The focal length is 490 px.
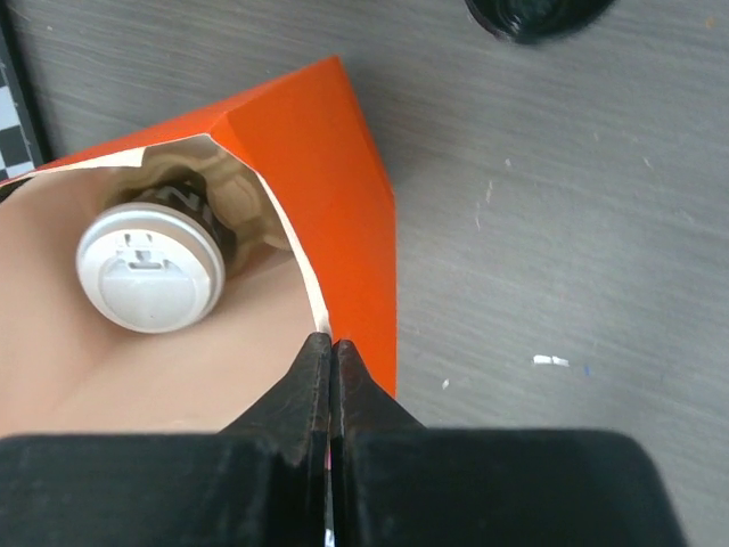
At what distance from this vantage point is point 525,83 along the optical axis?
36.6 centimetres

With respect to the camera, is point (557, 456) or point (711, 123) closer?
point (557, 456)

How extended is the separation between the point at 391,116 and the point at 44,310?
27.8cm

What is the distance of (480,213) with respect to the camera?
1.305 ft

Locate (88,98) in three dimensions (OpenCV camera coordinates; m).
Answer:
(-0.262, -0.166, 0.454)

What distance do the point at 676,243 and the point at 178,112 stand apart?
420mm

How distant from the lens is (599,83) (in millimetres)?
355

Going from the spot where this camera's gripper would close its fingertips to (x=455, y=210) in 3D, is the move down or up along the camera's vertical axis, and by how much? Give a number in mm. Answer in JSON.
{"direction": "up", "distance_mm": 71}

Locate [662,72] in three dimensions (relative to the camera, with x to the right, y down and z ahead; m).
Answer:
(0.203, -0.137, 0.345)

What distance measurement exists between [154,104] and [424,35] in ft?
0.81

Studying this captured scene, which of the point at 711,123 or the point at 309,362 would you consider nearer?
the point at 309,362

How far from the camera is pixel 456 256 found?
41.1cm

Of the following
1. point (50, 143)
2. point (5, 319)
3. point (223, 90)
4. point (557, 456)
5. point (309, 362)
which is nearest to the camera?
point (557, 456)

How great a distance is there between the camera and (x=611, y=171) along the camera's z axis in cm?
36.8

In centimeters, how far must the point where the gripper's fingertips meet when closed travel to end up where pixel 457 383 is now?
31.4

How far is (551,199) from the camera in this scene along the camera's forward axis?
0.38 m

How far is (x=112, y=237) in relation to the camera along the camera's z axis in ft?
0.75

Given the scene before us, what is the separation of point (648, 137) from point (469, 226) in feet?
0.45

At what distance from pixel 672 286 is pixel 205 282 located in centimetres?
33.9

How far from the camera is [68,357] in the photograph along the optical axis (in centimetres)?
25.1

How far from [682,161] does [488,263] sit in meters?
0.15

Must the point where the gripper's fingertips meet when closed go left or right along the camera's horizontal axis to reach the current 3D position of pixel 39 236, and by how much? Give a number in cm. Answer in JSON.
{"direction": "left", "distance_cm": 15.9}

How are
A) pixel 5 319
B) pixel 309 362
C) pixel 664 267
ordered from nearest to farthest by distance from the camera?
pixel 309 362, pixel 5 319, pixel 664 267

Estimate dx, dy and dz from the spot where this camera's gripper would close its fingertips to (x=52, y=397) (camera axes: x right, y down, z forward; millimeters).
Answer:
(-150, 44, 94)

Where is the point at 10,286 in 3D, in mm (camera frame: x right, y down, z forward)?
(-176, 6, 235)

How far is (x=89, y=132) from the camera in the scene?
46.3 cm
